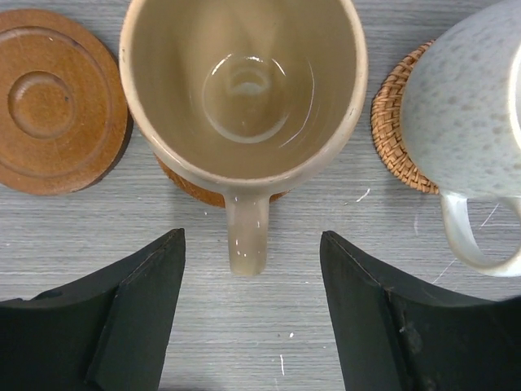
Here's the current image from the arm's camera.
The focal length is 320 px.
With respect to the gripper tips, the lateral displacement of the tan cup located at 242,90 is 0.006 m to the left.
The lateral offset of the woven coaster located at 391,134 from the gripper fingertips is 0.088 m to the right.
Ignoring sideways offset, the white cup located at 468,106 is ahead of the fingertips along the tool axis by 0.029 m.
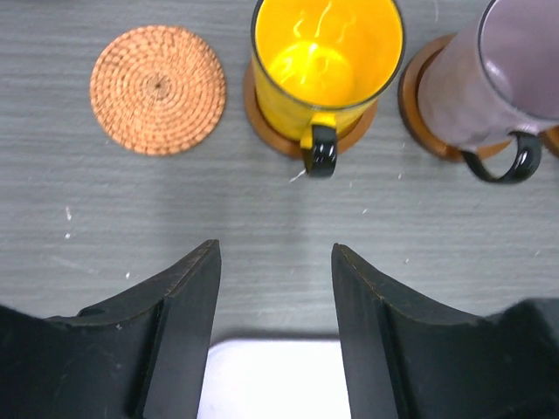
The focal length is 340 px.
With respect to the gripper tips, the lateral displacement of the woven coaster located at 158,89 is 0.095 m to the left.
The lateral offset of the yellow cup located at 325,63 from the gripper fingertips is 0.037 m to the right.
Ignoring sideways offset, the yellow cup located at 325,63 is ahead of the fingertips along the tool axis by 0.178 m.
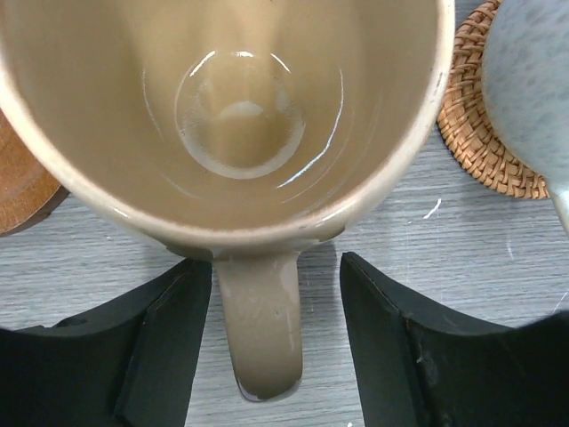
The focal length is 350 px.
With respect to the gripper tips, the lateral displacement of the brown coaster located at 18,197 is 0.106 m to the left.
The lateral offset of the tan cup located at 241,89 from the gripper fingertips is 0.014 m to the left.
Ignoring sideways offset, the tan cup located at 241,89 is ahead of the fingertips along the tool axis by 0.053 m.
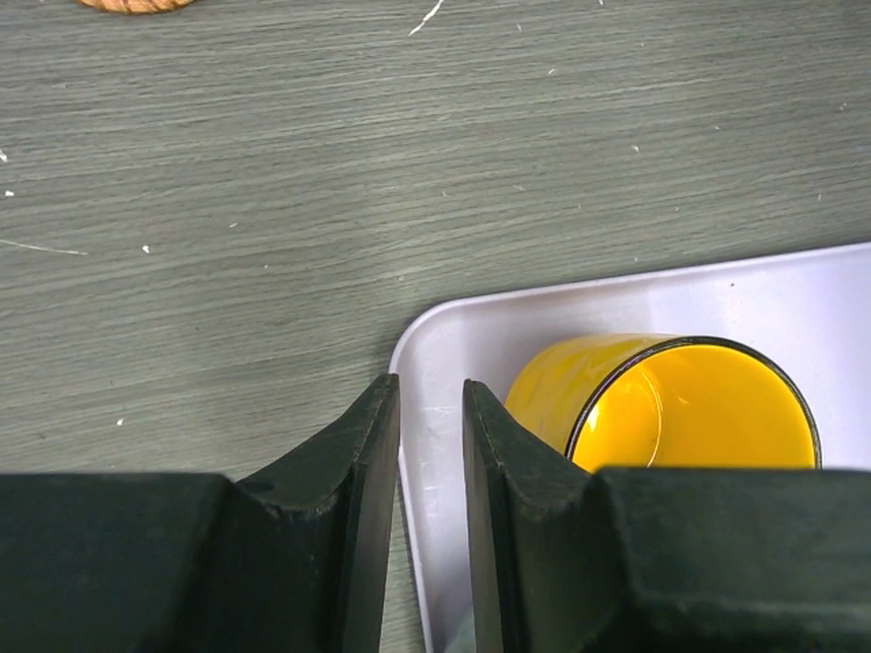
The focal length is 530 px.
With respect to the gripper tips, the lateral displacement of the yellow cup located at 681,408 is 0.107 m to the right.
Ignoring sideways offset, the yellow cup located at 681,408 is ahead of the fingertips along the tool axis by 0.036 m.
